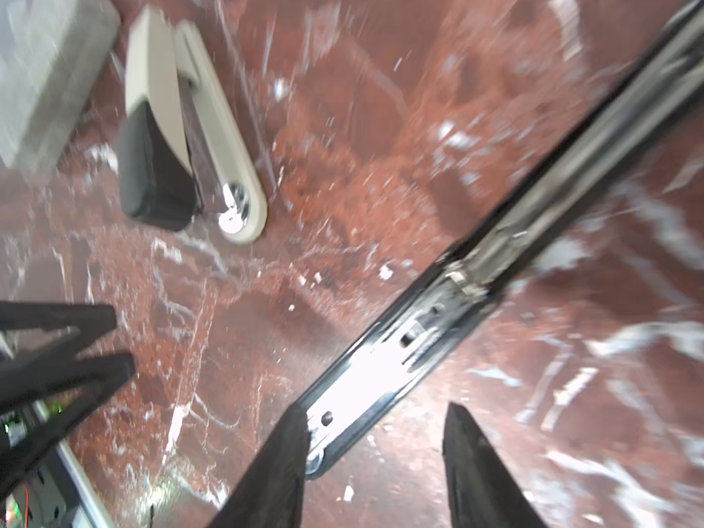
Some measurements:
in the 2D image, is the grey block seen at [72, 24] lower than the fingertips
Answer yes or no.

No.

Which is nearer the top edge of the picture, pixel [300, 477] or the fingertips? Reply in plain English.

The fingertips are closer to the top edge than pixel [300, 477].

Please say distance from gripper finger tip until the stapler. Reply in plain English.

It's 22.0 cm.

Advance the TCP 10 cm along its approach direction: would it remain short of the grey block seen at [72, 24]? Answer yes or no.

Yes

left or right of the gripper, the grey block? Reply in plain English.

Hmm, left.

